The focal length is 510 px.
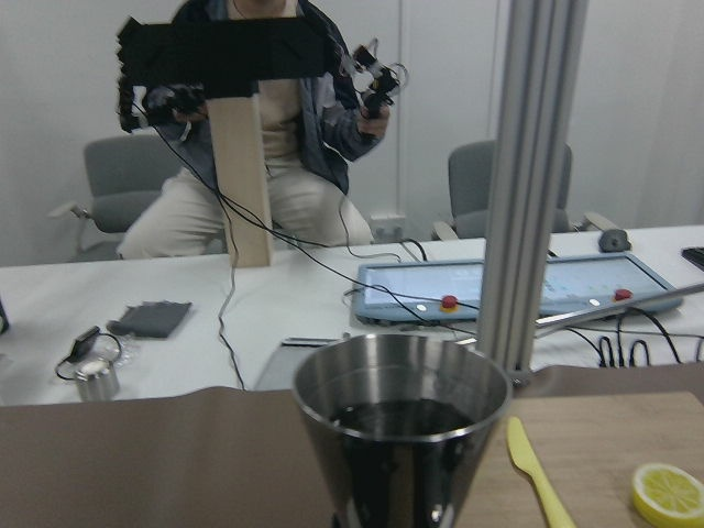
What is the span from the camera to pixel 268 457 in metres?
0.54

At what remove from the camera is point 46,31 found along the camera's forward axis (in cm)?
210.3

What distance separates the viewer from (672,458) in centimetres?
48.9

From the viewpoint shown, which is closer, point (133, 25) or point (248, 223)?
point (133, 25)

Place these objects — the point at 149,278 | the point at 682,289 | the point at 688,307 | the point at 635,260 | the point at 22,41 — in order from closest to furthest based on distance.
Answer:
the point at 682,289
the point at 688,307
the point at 635,260
the point at 149,278
the point at 22,41

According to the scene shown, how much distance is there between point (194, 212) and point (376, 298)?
692mm

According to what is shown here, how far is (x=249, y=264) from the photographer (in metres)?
1.21

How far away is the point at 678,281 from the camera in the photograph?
3.498 feet

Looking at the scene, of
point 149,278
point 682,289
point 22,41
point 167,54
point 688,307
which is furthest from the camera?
point 22,41

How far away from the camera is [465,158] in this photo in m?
1.76

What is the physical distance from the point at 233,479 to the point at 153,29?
2.878 feet

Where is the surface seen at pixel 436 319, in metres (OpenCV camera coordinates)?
(0.150, 0.094, 0.917)

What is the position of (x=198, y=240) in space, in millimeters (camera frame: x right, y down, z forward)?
(-430, -74, 1427)

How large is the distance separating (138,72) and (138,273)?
0.46m

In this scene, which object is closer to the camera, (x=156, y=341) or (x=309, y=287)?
(x=156, y=341)

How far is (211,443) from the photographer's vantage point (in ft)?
1.83

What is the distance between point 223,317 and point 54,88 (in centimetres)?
179.4

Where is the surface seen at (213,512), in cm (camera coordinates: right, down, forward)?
(-13.0, 23.0, 47.9)

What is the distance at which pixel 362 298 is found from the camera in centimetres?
99.2

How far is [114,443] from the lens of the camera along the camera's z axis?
564 mm

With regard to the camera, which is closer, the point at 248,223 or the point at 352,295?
the point at 352,295

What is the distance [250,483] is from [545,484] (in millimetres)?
279

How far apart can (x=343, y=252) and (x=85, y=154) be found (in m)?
1.52
